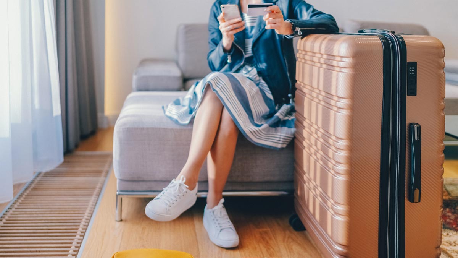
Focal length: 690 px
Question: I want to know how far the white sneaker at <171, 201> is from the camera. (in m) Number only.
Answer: 2.71

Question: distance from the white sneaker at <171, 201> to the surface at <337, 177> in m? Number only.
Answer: 0.70

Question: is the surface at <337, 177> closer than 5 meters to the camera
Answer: Yes.

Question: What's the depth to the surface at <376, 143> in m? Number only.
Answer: 2.33

